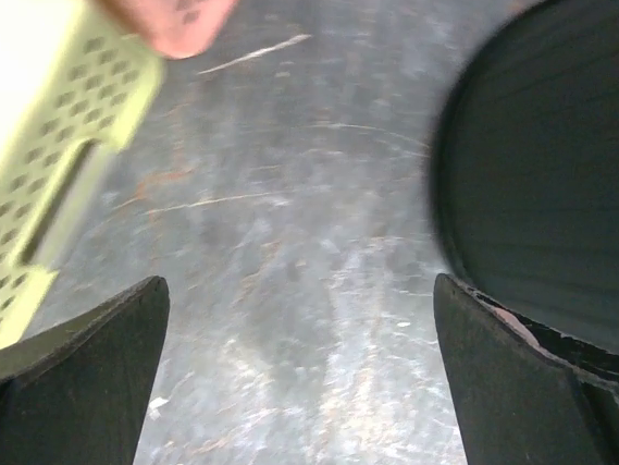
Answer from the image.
camera-to-pixel column 91, row 228 distance: 0.28 m
depth at pixel column 133, row 17: 0.24 m
depth at pixel column 452, row 51: 0.29 m
pixel column 416, row 102 distance from lens: 0.29 m
nearer item, pixel column 234, row 368 vs pixel column 607, row 410: pixel column 607, row 410
depth at pixel column 27, row 387: 0.07 m
pixel column 452, row 51 to pixel column 234, row 368 dist: 0.24 m
Euclidean distance pixel column 416, row 102 to pixel column 27, row 387: 0.26 m
